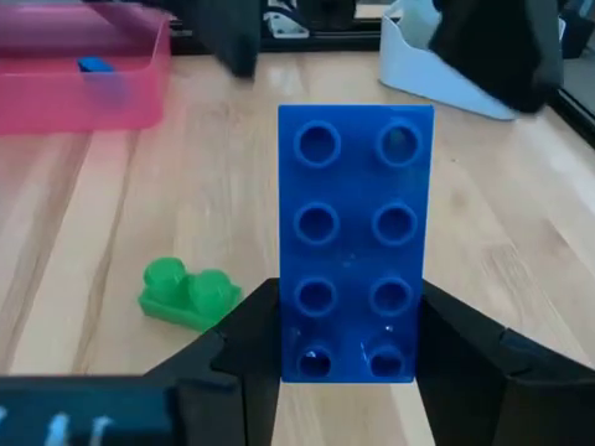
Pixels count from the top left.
How much more depth does the surface at [273, 65] have than the surface at [325, 186] (mm)? Roughly is fine. -> 456 mm
Looking at this photo, what's the depth of the surface at [498, 311] (mm)? Roughly is fine. -> 285 mm
How much distance separates the camera from the surface at [438, 362] (mm)? Roughly is fine. -> 80 mm
What's the z-distance of the surface at [577, 131] from the camera (mm)? Roughly is fine. -> 449 mm
The surface at [200, 68] or the surface at [476, 243], which one's closer? -> the surface at [476, 243]
